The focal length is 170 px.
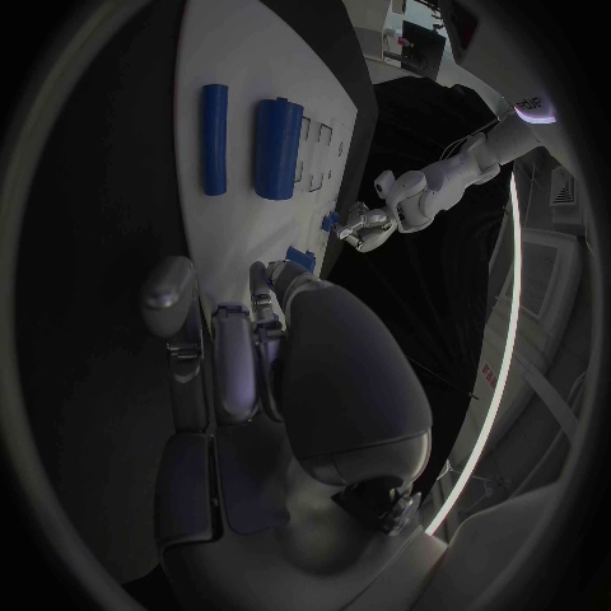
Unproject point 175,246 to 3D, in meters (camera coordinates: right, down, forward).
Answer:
(-0.077, -0.029, 0.086)

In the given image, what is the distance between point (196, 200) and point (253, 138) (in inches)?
2.31

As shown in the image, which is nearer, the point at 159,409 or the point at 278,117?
the point at 278,117

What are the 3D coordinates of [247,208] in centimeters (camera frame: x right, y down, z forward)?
(-4.4, -6.4, 12.9)

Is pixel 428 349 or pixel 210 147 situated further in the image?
pixel 428 349

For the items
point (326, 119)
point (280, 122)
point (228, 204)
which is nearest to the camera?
point (280, 122)

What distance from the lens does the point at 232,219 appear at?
11.9 centimetres

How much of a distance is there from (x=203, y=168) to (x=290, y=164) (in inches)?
2.53

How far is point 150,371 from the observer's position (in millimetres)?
93

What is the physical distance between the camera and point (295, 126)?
9.4 cm

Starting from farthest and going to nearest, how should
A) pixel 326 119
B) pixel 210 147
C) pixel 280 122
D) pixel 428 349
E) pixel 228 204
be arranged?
1. pixel 428 349
2. pixel 326 119
3. pixel 228 204
4. pixel 280 122
5. pixel 210 147

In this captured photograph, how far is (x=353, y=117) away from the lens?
0.263m

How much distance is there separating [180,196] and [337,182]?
0.334 metres

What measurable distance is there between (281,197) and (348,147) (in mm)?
291

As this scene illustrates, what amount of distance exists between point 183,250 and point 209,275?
0.027m

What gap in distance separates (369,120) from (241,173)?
56.7 cm

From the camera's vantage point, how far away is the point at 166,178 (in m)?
0.063

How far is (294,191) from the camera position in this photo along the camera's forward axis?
187 mm

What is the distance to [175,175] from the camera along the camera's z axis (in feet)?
0.220

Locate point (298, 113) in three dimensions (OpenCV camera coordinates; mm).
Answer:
(-2, -104, 89)

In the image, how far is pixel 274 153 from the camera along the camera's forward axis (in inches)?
3.95

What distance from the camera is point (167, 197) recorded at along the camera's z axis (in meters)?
0.069

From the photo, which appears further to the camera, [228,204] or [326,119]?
[326,119]
